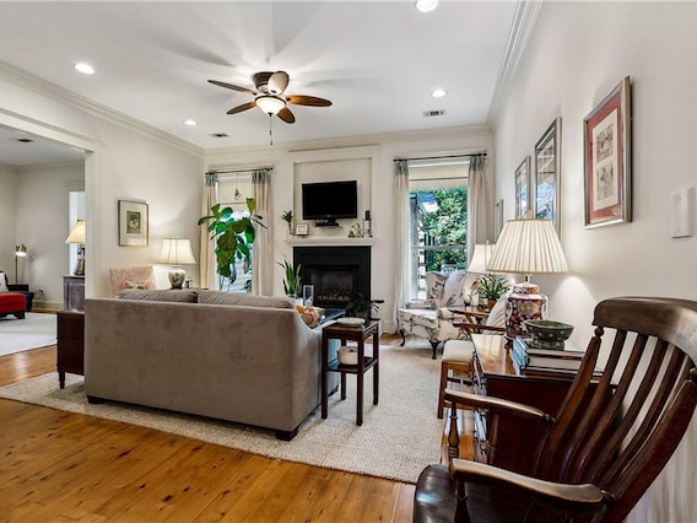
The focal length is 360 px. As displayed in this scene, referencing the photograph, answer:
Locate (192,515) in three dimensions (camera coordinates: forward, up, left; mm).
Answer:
(1643, -1144, 706)

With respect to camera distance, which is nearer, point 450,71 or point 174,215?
point 450,71

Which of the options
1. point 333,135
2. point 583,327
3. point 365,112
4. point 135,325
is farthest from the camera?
point 333,135

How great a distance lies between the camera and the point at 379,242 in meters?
5.49

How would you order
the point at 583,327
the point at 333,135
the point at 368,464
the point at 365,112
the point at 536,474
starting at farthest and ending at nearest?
the point at 333,135 > the point at 365,112 > the point at 368,464 > the point at 583,327 > the point at 536,474

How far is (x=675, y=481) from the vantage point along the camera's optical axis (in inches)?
38.7

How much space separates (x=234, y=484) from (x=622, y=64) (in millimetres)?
2493

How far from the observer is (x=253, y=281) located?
6033mm

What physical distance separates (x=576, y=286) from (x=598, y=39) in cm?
108

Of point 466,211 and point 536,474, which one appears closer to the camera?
point 536,474

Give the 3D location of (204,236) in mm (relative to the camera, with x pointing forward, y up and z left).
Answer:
(6296, 439, 2495)

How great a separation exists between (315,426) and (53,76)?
436cm

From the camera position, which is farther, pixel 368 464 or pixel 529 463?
pixel 368 464

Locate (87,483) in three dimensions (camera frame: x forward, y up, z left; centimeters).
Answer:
(188, -114, 134)

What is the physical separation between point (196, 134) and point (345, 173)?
2.35 metres

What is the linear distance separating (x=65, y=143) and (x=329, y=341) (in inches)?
156

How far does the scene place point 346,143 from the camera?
18.6 ft

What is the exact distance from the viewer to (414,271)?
558 cm

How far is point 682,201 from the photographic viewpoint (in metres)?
0.95

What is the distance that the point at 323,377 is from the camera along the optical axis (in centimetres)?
255

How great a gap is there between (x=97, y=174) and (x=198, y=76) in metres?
1.93

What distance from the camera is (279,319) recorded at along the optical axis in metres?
2.23

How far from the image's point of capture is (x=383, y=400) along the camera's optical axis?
2879 mm
